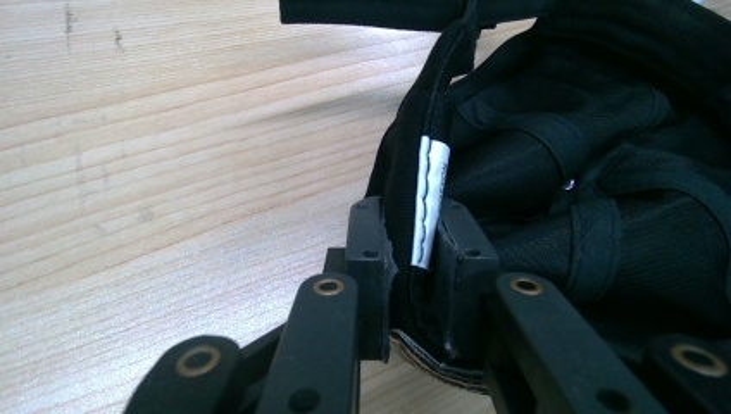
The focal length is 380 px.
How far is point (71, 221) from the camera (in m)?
0.136
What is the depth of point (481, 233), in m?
0.086
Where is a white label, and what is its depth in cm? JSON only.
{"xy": [433, 150], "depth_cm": 9.3}
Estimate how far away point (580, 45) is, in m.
0.137
